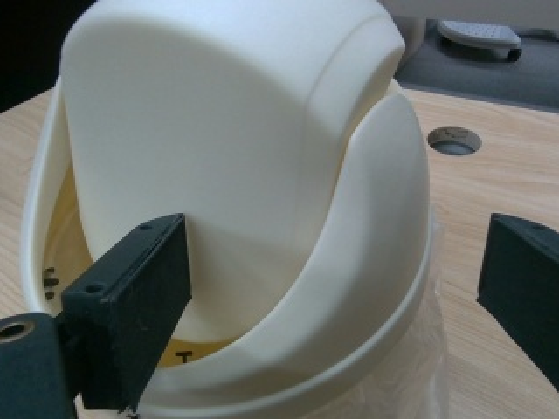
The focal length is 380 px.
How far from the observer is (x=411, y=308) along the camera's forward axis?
103 millimetres

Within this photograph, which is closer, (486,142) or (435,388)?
(435,388)

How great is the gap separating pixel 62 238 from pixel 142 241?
0.242 feet

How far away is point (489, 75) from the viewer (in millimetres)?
1443

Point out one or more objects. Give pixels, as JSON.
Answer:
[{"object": "domed swing lid", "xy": [229, 138]}]

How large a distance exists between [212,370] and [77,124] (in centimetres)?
8.4

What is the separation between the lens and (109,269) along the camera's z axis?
71 millimetres

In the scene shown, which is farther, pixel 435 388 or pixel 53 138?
pixel 435 388

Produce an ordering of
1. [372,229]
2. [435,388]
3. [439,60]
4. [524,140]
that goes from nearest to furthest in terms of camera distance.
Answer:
[372,229] < [435,388] < [524,140] < [439,60]

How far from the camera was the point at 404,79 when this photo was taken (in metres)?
1.517

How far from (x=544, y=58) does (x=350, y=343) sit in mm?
1872

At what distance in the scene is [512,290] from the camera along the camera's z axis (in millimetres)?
81

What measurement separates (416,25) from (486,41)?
0.965ft

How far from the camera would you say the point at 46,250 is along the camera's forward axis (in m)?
0.131

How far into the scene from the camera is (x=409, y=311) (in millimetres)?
103

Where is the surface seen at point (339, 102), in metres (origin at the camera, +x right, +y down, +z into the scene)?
(0.014, -0.024, 0.085)

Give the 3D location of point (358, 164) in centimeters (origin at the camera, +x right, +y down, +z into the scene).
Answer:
(1.8, -1.0, 8.4)

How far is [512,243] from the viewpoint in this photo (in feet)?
0.263
